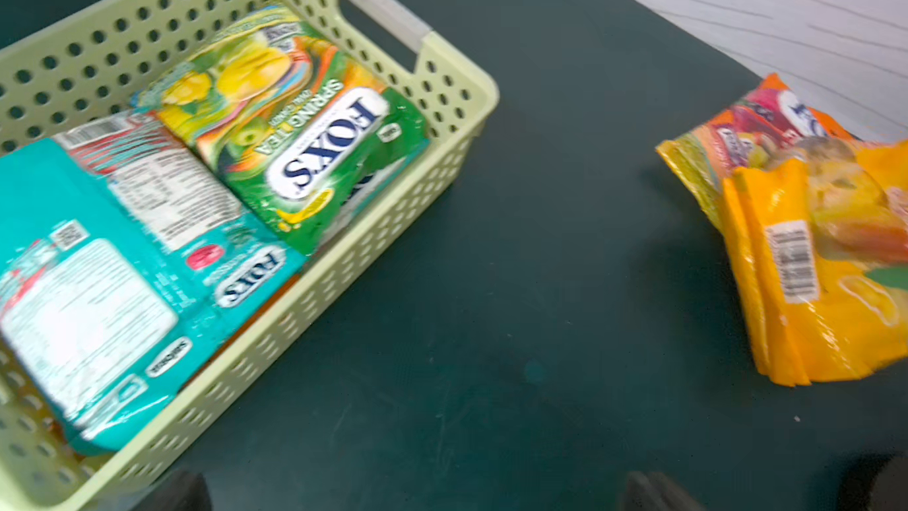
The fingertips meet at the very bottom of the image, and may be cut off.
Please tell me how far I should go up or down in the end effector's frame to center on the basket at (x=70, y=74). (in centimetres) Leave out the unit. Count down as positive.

-5.5

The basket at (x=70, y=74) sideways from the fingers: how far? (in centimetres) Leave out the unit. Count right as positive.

-20.4

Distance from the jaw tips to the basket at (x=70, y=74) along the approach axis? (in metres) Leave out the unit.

0.216

